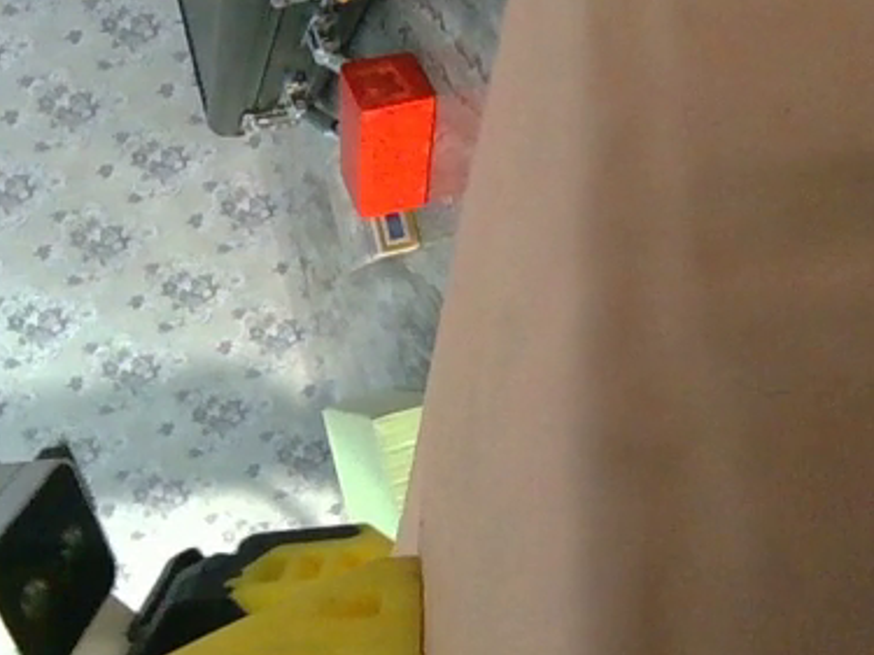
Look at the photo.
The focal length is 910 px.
What's the biggest dimension of the red block?
About 6.5 cm.
What's the red block's width?
About 3.6 cm.
The red block is how far from the camera?
About 34.0 cm.
